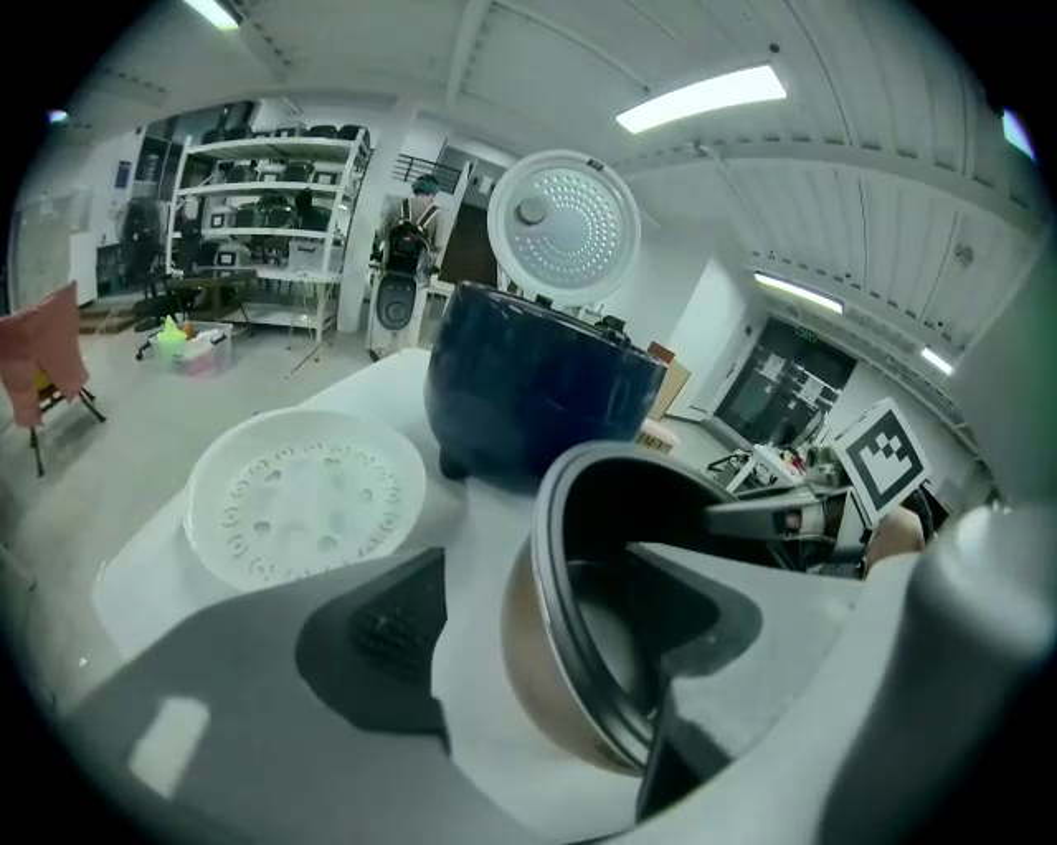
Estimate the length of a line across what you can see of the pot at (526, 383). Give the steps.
True size ≈ 22.1 cm
Edge pixels: (427, 368), (632, 438)
Apparent size = sqrt((632 - 427)^2 + (438 - 368)^2) = 217 px
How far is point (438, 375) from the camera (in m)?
0.236
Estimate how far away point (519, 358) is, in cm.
19.2
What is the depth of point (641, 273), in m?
3.241
